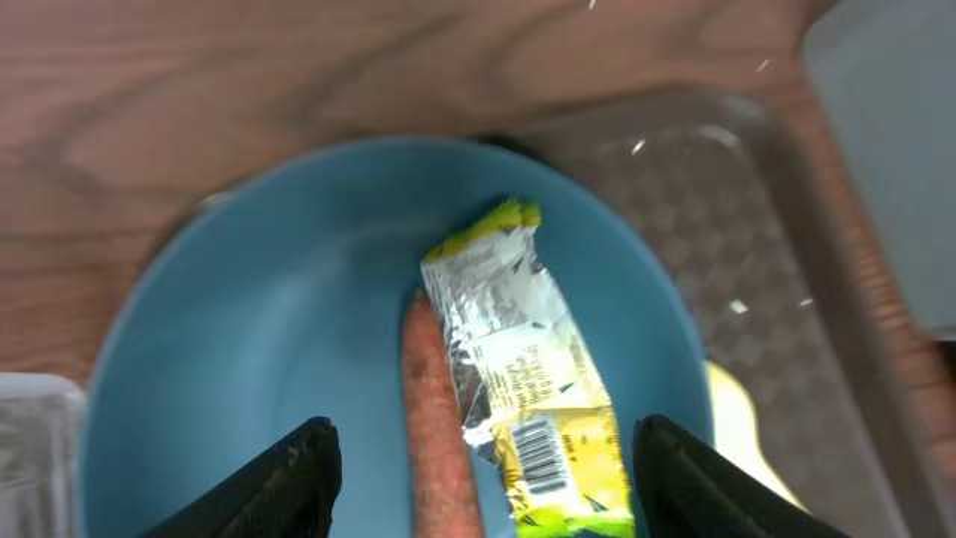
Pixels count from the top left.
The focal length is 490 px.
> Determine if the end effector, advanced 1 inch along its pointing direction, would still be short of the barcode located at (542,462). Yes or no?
Yes
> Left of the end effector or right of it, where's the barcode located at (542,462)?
right
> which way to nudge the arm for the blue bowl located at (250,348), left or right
left
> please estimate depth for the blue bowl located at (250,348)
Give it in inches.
7.5
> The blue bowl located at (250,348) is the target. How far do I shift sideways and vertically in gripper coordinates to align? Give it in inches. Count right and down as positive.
-3.6, 1.6
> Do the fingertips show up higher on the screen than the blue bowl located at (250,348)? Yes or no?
No
